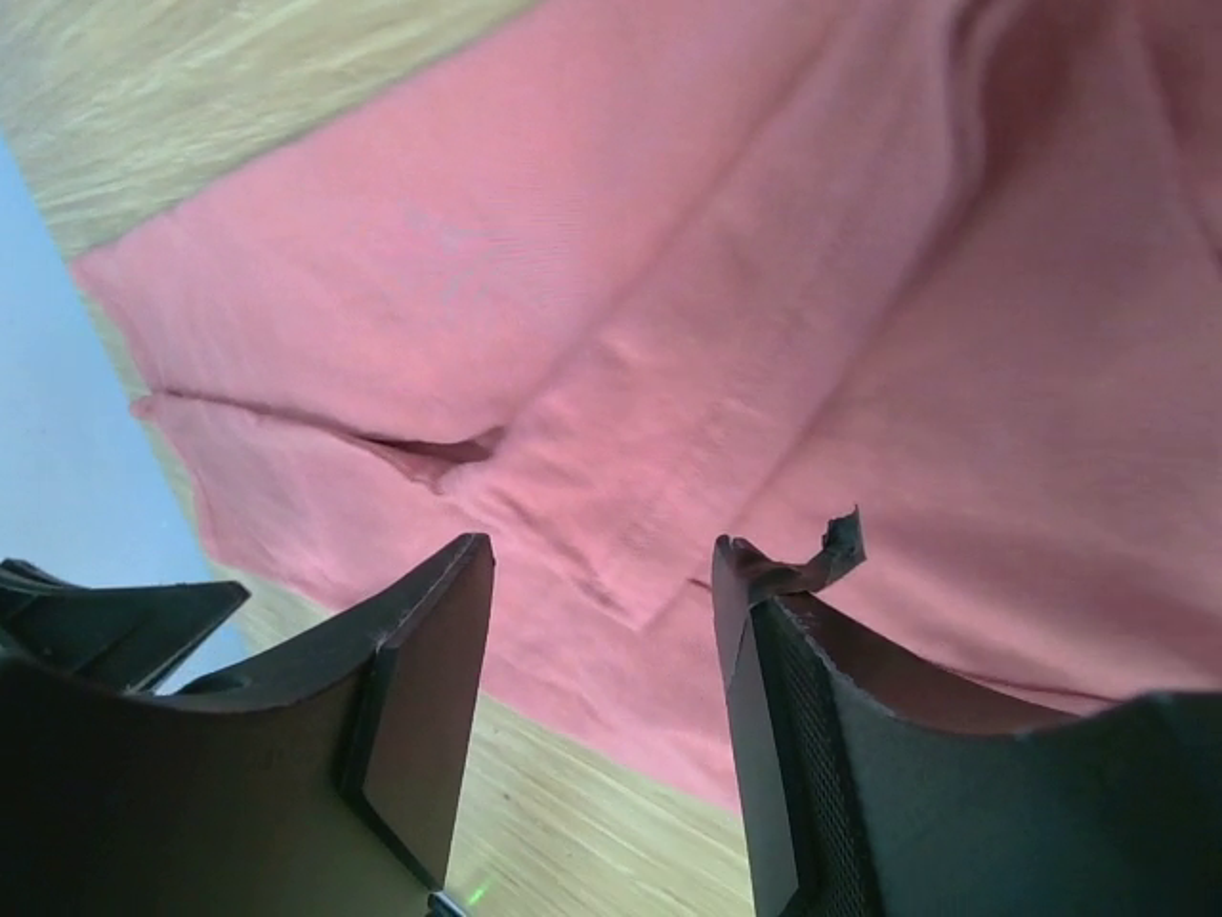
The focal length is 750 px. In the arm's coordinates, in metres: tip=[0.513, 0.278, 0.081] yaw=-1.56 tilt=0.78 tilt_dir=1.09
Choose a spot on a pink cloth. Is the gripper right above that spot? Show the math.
Pink cloth: pixel (749, 268)
Where the gripper would land: (755, 442)
Error right in the image ≈ -0.006 m
Error up in the image ≈ 0.043 m
Image right, in the arm's axes = (cos(yaw), sin(yaw)) = (cos(-1.56), sin(-1.56)) = (0.011, -1.000)
Image up, in the arm's axes = (-sin(yaw), cos(yaw)) = (1.000, 0.011)
Move = error right * image right + error up * image up = -0.006 * (0.011, -1.000) + 0.043 * (1.000, 0.011) = (0.043, 0.006) m
New position = tip + move = (0.513, 0.278) + (0.043, 0.006) = (0.556, 0.284) m
Distance to move = sqrt(0.043^2 + 0.006^2) = 0.043 m
Lined up (within 0.02 m)? 0.043 >= 0.02, so no
